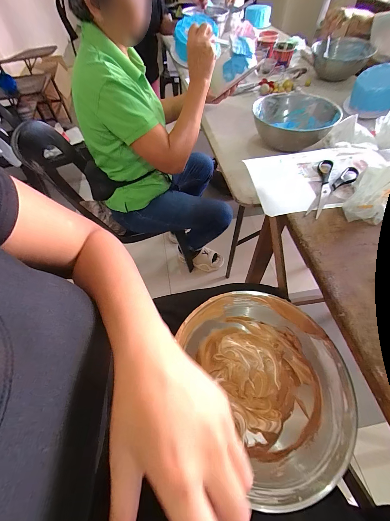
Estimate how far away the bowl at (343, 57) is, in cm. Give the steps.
Edges: (311, 51), (375, 51)
Actual size across the view ≈ 26.6 cm
Size in the image = 375 - 311 = 64 px
Focal length ≈ 230 px
Depth = focal length × actual size / size in the image = 230 × 26.6 / 64 = 95.6 cm
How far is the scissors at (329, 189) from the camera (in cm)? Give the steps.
Edges: (332, 161), (316, 219)
Actual size across the view ≈ 10.8 cm
Size in the image = √((332 - 316)² + (219 - 161)²) = 60 px
Depth = focal length × actual size / size in the image = 230 × 10.8 / 60 = 41.4 cm
